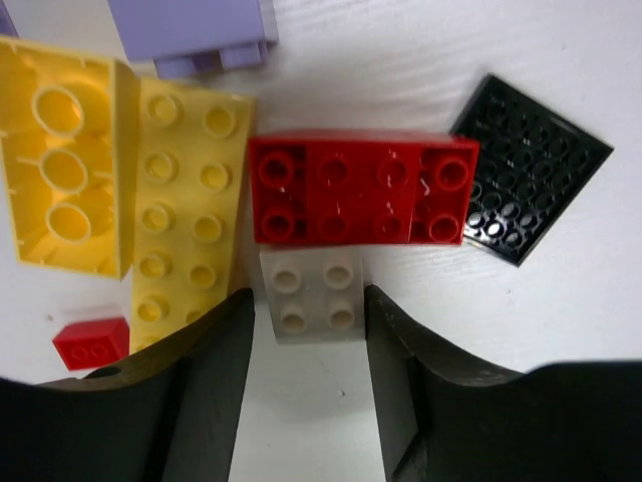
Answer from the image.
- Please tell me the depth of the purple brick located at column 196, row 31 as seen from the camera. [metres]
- 0.085 m.
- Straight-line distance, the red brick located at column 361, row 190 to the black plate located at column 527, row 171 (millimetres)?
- 58 mm.
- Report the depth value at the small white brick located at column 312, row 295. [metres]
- 0.135 m.
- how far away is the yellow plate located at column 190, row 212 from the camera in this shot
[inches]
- 4.7 in.
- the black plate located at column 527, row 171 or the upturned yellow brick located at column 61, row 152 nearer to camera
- The upturned yellow brick.
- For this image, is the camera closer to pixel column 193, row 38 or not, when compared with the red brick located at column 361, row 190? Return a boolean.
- True
